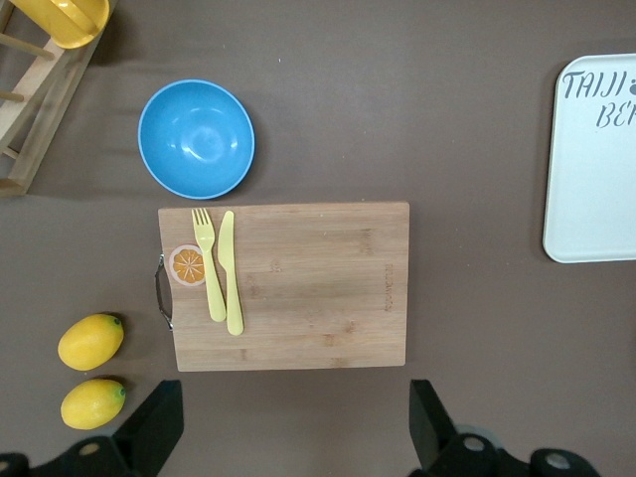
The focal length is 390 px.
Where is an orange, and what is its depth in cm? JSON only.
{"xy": [186, 257], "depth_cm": 51.0}
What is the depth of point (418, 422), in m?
0.133
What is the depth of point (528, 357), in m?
0.565
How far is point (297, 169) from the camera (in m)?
0.501
